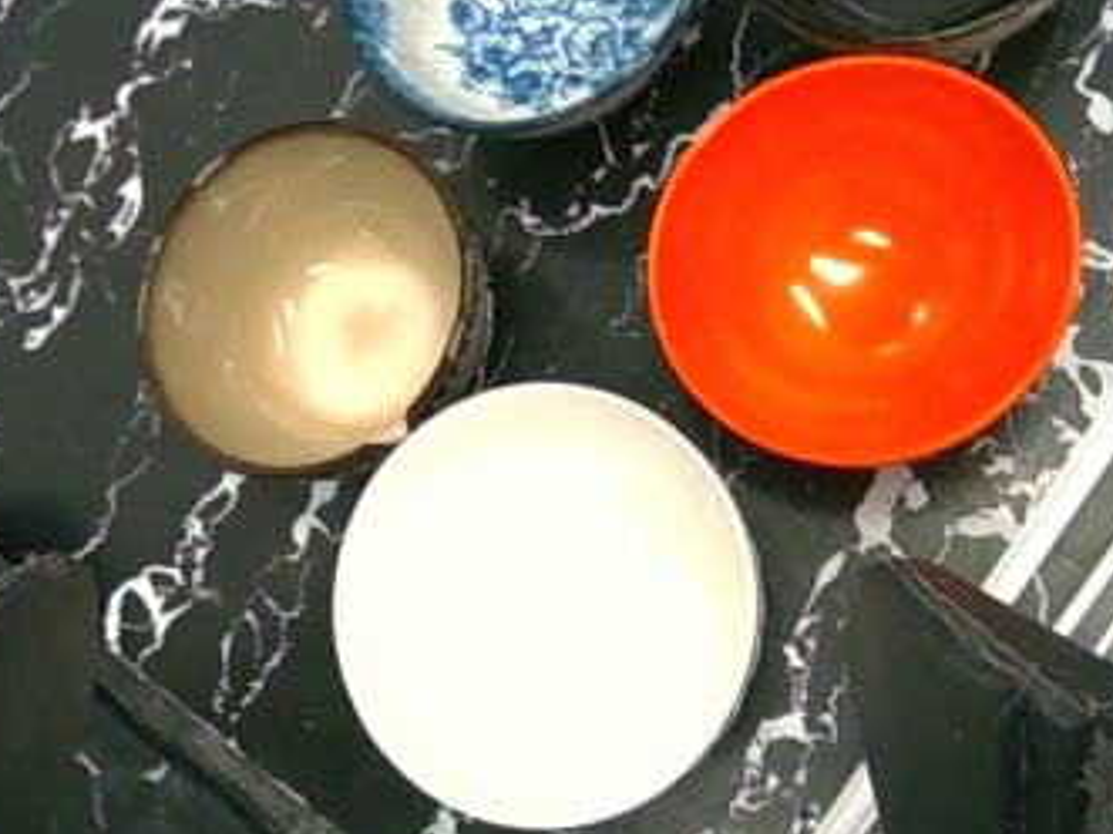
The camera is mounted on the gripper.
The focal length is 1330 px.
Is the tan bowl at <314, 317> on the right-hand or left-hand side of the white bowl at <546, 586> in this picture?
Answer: left
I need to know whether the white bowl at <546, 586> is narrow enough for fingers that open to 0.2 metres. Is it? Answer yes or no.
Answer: yes
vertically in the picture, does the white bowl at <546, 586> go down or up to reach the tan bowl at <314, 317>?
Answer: up
